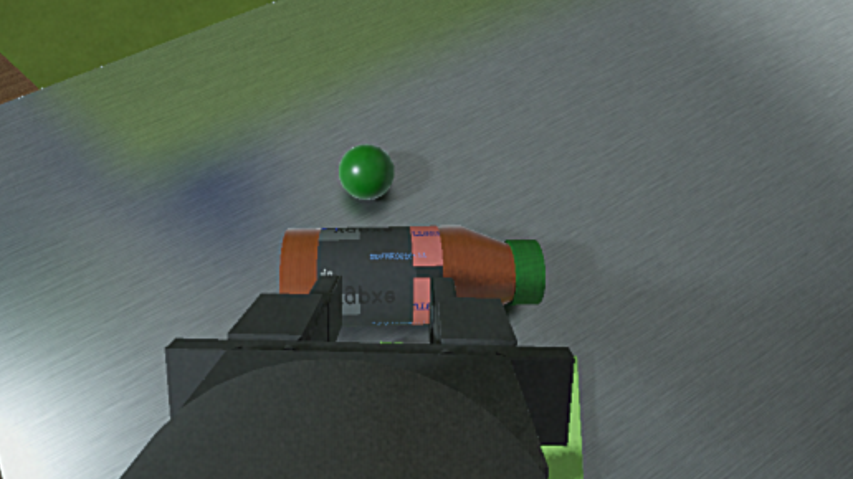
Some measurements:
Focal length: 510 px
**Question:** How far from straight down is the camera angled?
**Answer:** 18°.

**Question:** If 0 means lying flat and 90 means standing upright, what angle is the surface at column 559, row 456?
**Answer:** 0°.

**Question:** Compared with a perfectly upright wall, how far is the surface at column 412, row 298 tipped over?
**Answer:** 50°.

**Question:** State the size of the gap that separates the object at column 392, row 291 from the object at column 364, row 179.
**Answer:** 2 centimeters.

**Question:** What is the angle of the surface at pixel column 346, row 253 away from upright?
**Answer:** 77°.

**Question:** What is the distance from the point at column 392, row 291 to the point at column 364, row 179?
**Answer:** 6 centimeters.

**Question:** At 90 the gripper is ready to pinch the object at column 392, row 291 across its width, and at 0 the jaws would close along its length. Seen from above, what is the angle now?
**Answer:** 4°.

